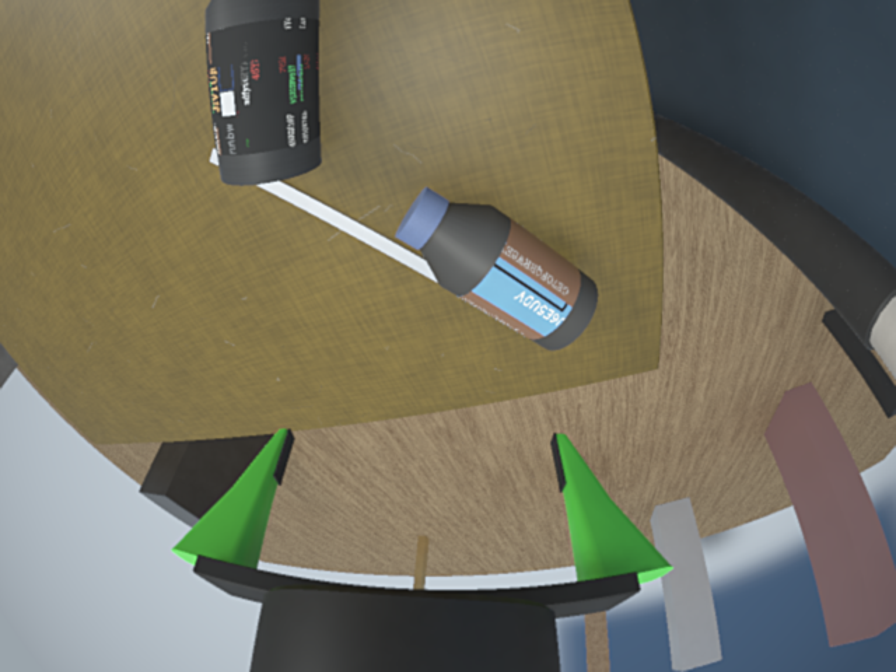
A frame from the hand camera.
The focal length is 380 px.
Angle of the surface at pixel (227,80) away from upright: 82°
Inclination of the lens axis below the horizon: 48°
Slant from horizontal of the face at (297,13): 63°
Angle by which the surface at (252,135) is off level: 14°
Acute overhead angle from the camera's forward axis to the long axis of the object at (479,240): 60°
